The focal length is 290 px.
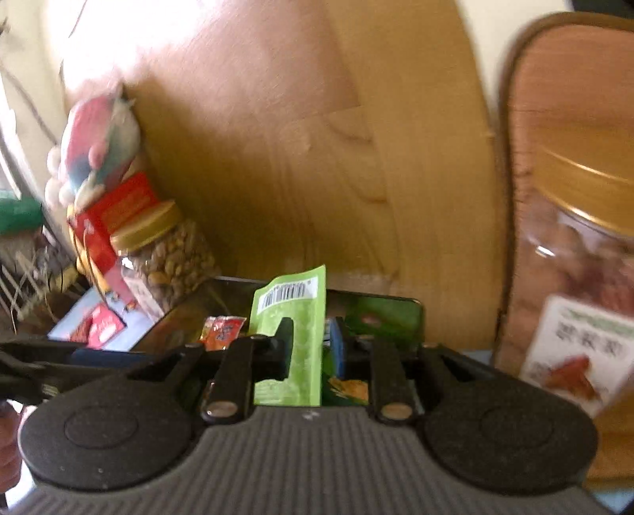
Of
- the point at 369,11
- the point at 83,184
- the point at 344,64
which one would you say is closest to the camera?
the point at 369,11

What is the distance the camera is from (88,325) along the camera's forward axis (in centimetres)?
43.0

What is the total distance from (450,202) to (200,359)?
7.84 inches

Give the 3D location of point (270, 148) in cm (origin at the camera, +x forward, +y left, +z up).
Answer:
(26.3, 3.6, 9.9)

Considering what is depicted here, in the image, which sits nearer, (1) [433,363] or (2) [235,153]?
(1) [433,363]

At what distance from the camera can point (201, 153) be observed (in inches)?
12.45

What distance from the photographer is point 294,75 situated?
0.200 m

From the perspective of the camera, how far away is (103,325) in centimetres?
41.9

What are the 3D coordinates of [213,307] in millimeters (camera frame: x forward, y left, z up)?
(240, 81, -45)

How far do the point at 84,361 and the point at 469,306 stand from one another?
0.297 metres

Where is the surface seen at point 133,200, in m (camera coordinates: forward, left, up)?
(0.314, 0.214, 0.065)

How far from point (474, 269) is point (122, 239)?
33.2 centimetres

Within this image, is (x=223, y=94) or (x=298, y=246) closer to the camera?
(x=223, y=94)

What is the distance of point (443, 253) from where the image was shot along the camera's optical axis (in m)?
0.233

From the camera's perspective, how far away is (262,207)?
0.319 m

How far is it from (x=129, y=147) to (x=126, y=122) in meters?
0.034

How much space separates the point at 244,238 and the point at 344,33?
26.6cm

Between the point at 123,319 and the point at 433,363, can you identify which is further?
the point at 123,319

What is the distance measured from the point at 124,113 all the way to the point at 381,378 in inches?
16.20

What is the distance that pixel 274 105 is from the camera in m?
0.229

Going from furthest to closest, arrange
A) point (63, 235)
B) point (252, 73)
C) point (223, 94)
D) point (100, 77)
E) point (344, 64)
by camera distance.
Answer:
point (63, 235) > point (100, 77) > point (223, 94) > point (252, 73) > point (344, 64)

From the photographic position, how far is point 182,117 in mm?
293

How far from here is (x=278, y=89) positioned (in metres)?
0.216
